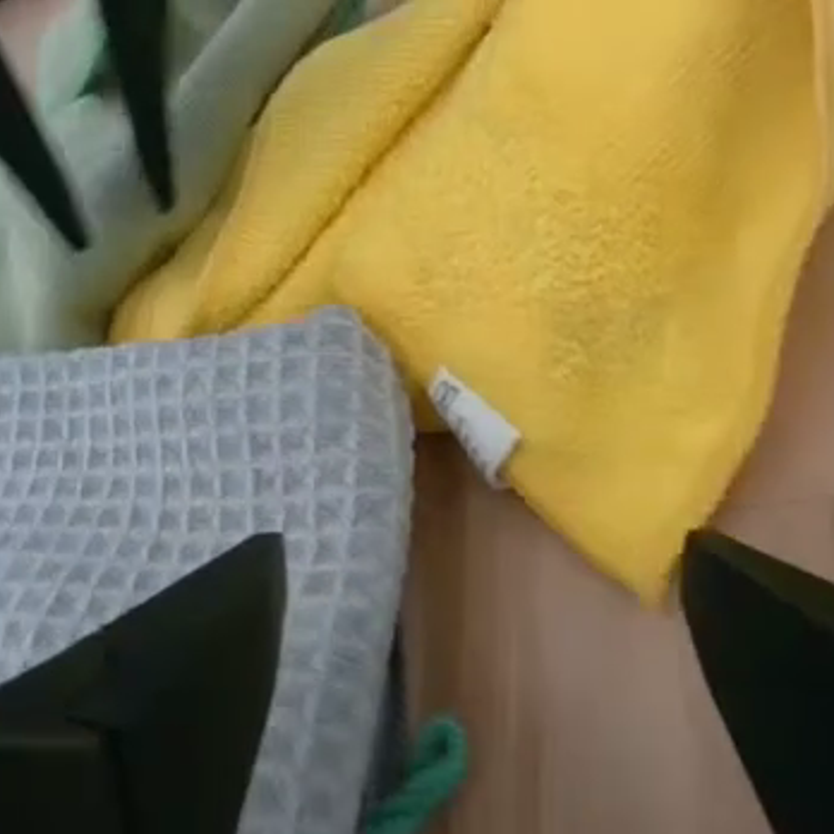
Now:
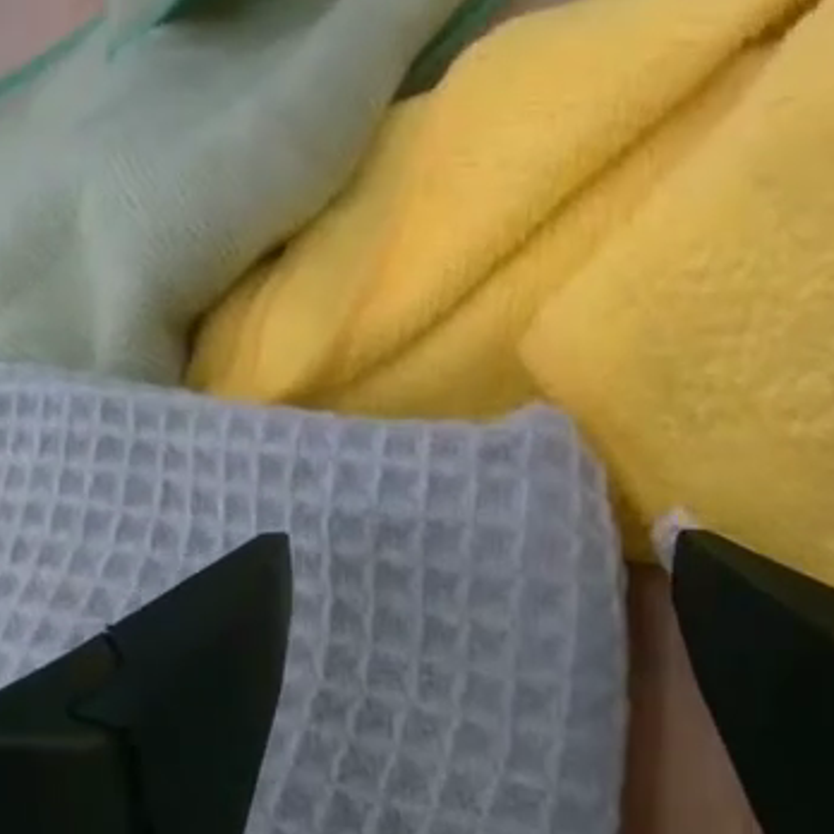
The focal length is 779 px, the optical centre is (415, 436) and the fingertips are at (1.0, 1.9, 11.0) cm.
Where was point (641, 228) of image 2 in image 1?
[402, 171]
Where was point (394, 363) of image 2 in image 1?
[252, 312]
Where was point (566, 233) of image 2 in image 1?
[370, 193]
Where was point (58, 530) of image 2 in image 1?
out of view
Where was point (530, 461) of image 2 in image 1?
[319, 341]
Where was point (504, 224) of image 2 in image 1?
[324, 192]
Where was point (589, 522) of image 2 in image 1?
[371, 382]
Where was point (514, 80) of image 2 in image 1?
[320, 87]
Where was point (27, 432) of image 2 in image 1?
out of view
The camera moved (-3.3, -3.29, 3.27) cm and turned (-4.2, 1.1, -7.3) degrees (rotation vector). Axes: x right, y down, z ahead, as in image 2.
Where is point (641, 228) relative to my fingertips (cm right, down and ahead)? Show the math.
Match in image 1: (402, 171)
Lens distortion: small
With the camera's turn undone = (402, 171) rotated by (4.2, -1.1, 7.3) degrees = (425, 105)
Disparity in x = 425 - 641 = -216 px
Pixels from centre = 425 - 415 = 10 px
Depth = (focal length * move right - pixels from centre * move ahead) / disparity = (779 * (-3.3) - 10 * 3.27) / (-216) = (-2570.7 - 32.7) / (-216) = -2603.4 / (-216) = 12.1 cm
Right of the camera = (x - centre x) * depth / focal length = (641 - 415) * 12.1 / 779 = 3.5 cm
Down from the camera = (y - centre y) * depth / focal length = (228 - 436) * 12.1 / 779 = -3.2 cm
Offset = (right, down, depth) - fingertips = (3.5, -3.2, 12.1) - (1.0, 1.9, 11.0) = (2.5, -5.1, 1.1) cm
Would the fingertips close on that exact spot? no
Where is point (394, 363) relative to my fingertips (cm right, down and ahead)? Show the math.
Match in image 1: (252, 312)
Lens distortion: small
With the camera's turn undone = (252, 312) rotated by (4.2, -1.1, 7.3) degrees = (255, 231)
Disparity in x = 255 - 394 = -139 px
Pixels from centre = 255 - 415 = -160 px
Depth = (focal length * move right - pixels from centre * move ahead) / disparity = (779 * (-3.3) - (-160) * 3.27) / (-139) = (-2570.7 - (-523.2)) / (-139) = -2047.5 / (-139) = 14.7 cm
Right of the camera = (x - centre x) * depth / focal length = (394 - 415) * 14.7 / 779 = -0.4 cm
Down from the camera = (y - centre y) * depth / focal length = (363 - 436) * 14.7 / 779 = -1.4 cm
Offset = (right, down, depth) - fingertips = (-0.4, -1.4, 14.7) - (1.0, 1.9, 11.0) = (-1.4, -3.3, 3.7) cm
Would the fingertips close on that exact spot? no
